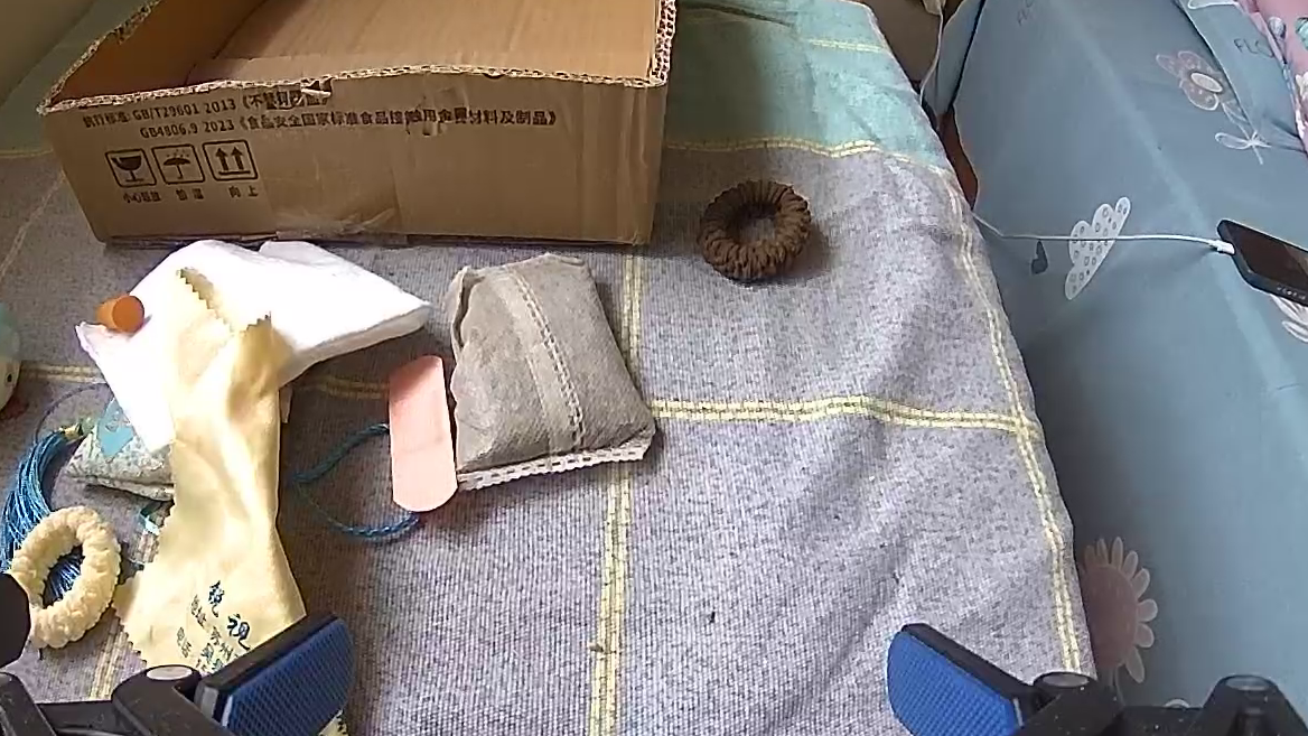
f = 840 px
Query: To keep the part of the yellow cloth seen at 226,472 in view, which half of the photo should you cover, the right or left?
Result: right
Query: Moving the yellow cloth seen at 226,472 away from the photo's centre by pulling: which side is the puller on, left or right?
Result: left
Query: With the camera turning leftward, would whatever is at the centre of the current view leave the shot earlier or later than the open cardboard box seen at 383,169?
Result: earlier
